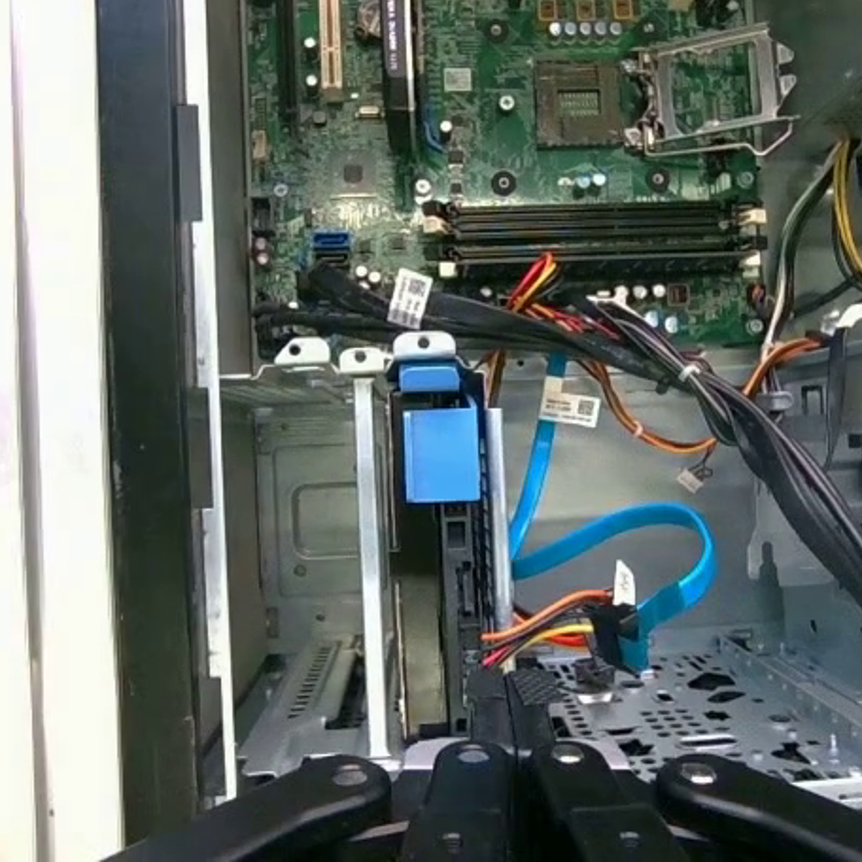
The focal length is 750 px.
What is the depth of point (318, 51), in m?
0.348
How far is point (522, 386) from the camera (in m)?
0.367
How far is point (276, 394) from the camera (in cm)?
28.2
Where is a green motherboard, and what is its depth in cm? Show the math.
Location: (524, 40)
Endpoints: (250, 150), (743, 150)
Apparent size = 743 - 250 = 493 px
Actual size ≈ 23.4 cm
Depth = focal length × actual size / apparent size = 750 × 23.4 / 493 = 35.6 cm
